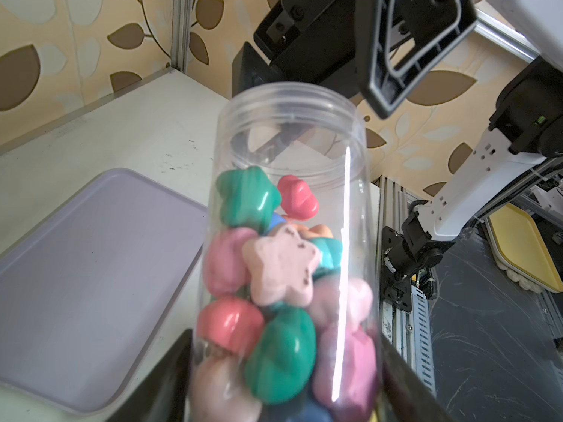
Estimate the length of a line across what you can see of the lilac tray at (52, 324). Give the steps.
Real size ≈ 22.1 cm
Opposite edges: (10, 249), (157, 331)
Apparent size = √((157 - 10)² + (331 - 249)²) = 168 px
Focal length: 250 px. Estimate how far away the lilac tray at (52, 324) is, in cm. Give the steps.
Depth = focal length × real size / apparent size = 250 × 22.1 / 168 = 32.9 cm
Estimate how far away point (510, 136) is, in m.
0.33
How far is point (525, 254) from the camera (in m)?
0.75
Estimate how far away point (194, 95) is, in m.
0.70
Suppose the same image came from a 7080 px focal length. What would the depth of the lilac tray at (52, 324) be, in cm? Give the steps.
Depth = focal length × real size / apparent size = 7080 × 22.1 / 168 = 931.4 cm
